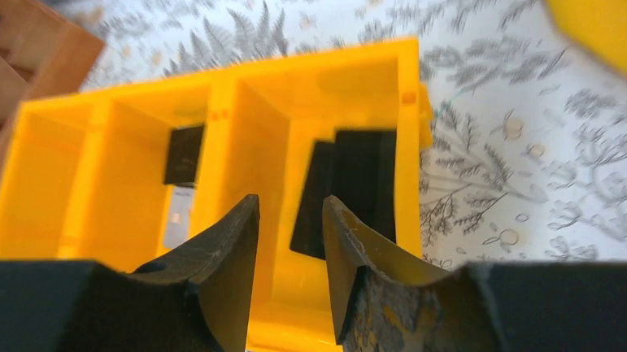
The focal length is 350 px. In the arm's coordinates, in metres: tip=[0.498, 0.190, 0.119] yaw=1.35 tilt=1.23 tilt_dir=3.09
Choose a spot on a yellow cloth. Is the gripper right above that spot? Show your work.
Yellow cloth: at (594, 11)
Spot straight below the gripper: (360, 231)
Gap right in the picture ≈ 0.148 m
Gap up in the picture ≈ 0.110 m
Picture right, in the arm's axes = (cos(yaw), sin(yaw)) = (cos(1.35), sin(1.35)) = (0.219, 0.976)
Picture up, in the arm's axes = (-sin(yaw), cos(yaw)) = (-0.976, 0.219)
Move = gap right · picture right + gap up · picture up = 0.148 · (0.219, 0.976) + 0.110 · (-0.976, 0.219) = (-0.075, 0.169) m
New position = tip + move = (0.498, 0.190) + (-0.075, 0.169) = (0.423, 0.359) m
Length of the move = √((-0.075)² + 0.169²) = 0.185 m
Lined up (within 0.02 m)? 0.185 ≥ 0.02, so no
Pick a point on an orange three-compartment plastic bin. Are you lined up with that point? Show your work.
Orange three-compartment plastic bin: at (311, 60)
Spot straight below the gripper: (360, 231)
Gap right in the picture ≈ -0.002 m
Gap up in the picture ≈ 0.090 m
Picture right, in the arm's axes = (cos(yaw), sin(yaw)) = (cos(1.35), sin(1.35)) = (0.219, 0.976)
Picture up, in the arm's axes = (-sin(yaw), cos(yaw)) = (-0.976, 0.219)
Move = gap right · picture right + gap up · picture up = -0.002 · (0.219, 0.976) + 0.090 · (-0.976, 0.219) = (-0.088, 0.018) m
New position = tip + move = (0.498, 0.190) + (-0.088, 0.018) = (0.410, 0.208) m
Length of the move = √((-0.088)² + 0.018²) = 0.090 m
Lined up (within 0.02 m)? 0.090 ≥ 0.02, so no
